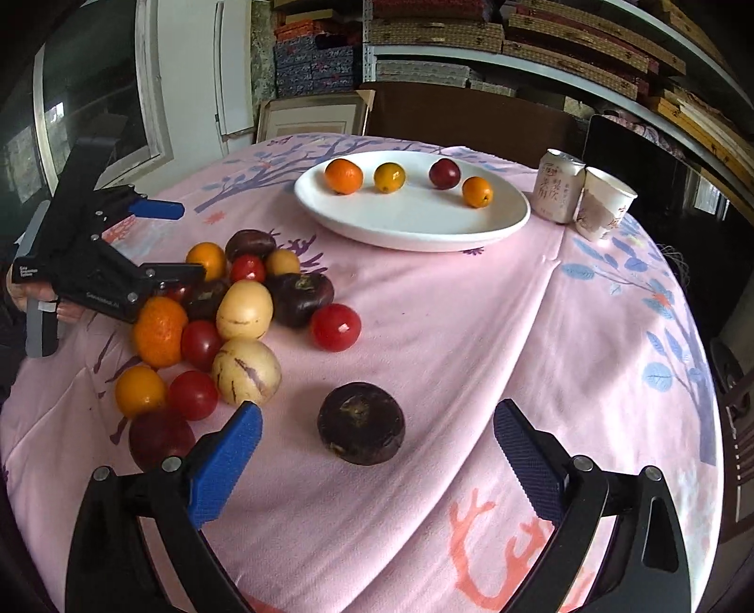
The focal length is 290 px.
Q1. If a vertical line swept across the image from left to right, which would it hit last: the paper cup located at x=606, y=201 or the tangerine located at x=344, y=177?
A1. the paper cup

Q2. If a sheet were pulled sideways across the picture so it covered the paper cup located at x=606, y=201 before the red cherry tomato located at x=336, y=324, which side would it come from, right or left?
A2. right

Q3. If a laser dot intended for the drink can located at x=561, y=175 fell on the red cherry tomato located at x=336, y=324, would the dot be off to the right or left of where it should be?
A3. left

Q4. Which of the red cherry tomato located at x=336, y=324 or the tangerine located at x=344, y=177 would a ball rolled straight from the camera at constant speed take longer to hit, if aimed at each in turn?
A4. the tangerine

Q5. Suppose another picture is butted against this photo's left edge. Is the drink can located at x=561, y=175 nearer that shared border than the opposite edge?
A5. no

